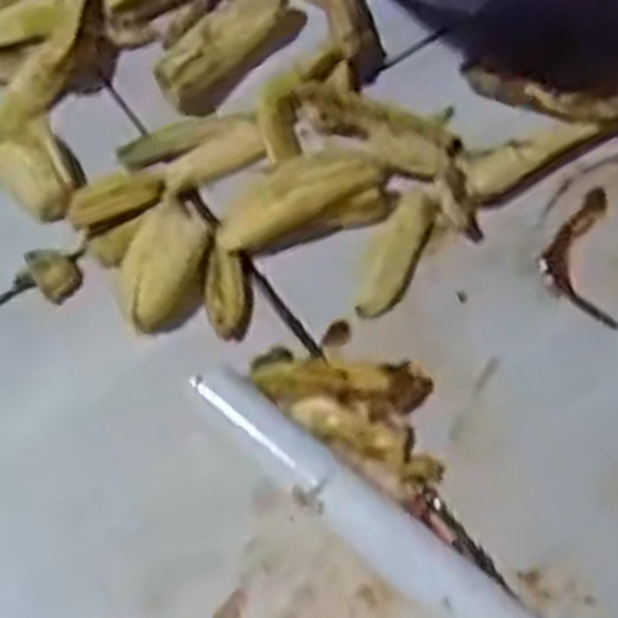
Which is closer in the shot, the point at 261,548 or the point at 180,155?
the point at 261,548

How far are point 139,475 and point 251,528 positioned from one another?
49 mm

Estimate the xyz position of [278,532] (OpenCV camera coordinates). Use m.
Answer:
(-0.012, 0.084, 0.421)

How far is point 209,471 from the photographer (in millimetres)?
436

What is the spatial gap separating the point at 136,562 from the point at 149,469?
37 mm

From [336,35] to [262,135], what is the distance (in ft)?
0.180

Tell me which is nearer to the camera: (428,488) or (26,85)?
(428,488)

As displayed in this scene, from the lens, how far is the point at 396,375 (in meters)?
0.438

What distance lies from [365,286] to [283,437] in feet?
0.254

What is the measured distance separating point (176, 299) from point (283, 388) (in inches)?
2.36

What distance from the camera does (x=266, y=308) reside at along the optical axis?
47.0 cm

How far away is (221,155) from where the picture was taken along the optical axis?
49.3 centimetres

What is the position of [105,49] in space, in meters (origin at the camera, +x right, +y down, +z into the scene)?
(-0.094, -0.119, 0.526)

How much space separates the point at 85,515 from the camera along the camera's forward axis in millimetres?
430

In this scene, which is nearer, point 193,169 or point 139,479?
point 139,479

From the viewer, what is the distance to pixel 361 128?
0.488 m

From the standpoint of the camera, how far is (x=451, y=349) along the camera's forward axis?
453 mm

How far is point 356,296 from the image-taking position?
463 mm

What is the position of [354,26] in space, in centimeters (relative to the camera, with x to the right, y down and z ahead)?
(2.0, -12.4, 50.2)

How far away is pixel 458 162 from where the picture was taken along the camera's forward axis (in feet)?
1.602

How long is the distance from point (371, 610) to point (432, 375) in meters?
0.095
